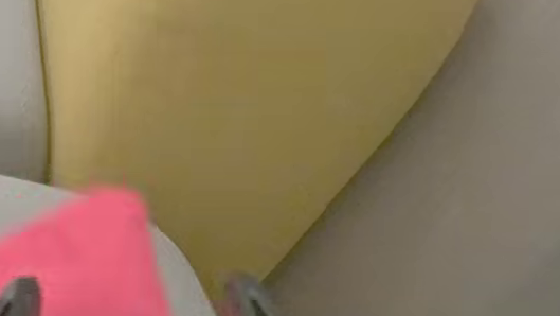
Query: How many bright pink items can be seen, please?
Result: Just one.
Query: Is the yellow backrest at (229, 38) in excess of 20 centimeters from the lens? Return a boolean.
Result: True
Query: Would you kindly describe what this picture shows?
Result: It is a blurry close-up of a large mustard-yellow cushion-like surface between pale grey-beige surfaces, with a bright pink item at the lower left and dark gripper tips at the bottom edge.
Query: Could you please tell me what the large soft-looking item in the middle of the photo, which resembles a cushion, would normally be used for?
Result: A cushion is normally used to make sitting or leaning back more comfortable.
